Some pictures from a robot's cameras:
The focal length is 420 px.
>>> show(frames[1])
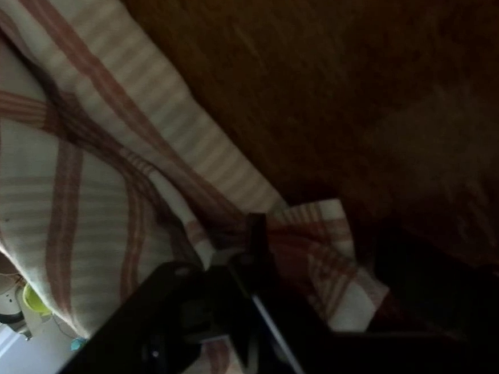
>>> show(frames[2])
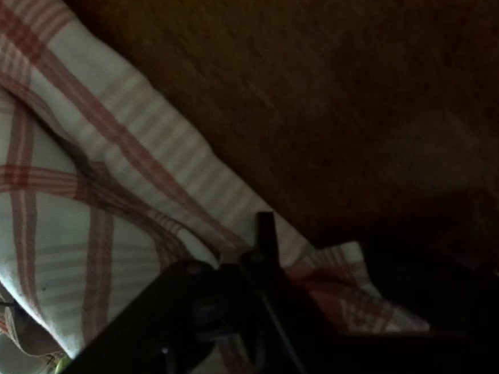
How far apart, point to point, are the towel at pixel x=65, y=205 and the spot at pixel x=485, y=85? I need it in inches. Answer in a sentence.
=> The 3D distance between the towel at pixel x=65, y=205 and the spot at pixel x=485, y=85 comes to 5.9 in.
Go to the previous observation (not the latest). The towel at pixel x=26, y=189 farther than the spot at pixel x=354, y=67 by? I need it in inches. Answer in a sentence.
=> Taking the spot at pixel x=354, y=67 as the reference, the towel at pixel x=26, y=189 is farther away by 1.4 in.
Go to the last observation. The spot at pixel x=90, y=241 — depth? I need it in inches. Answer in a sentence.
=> The camera is separated from the spot at pixel x=90, y=241 by 6.5 in.
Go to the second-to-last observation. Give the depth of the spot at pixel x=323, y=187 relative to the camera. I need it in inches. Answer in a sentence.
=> Seen from the camera, the spot at pixel x=323, y=187 lies at a depth of 6.4 in.
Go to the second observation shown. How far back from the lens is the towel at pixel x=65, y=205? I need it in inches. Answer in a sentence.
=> The camera is separated from the towel at pixel x=65, y=205 by 6.6 in.
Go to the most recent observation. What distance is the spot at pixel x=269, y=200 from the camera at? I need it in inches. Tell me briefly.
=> The depth of the spot at pixel x=269, y=200 is 6.9 in.
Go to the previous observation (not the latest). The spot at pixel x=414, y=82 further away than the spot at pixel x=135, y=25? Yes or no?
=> no
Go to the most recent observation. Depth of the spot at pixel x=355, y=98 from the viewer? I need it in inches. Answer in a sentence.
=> The distance between the lens and the spot at pixel x=355, y=98 is 4.9 in.
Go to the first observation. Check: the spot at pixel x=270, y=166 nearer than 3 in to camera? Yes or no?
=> no
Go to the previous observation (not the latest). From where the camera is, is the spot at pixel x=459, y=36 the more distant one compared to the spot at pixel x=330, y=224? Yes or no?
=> no
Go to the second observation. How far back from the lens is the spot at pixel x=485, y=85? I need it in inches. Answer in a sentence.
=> The estimated depth of the spot at pixel x=485, y=85 from the camera is 4.1 in.
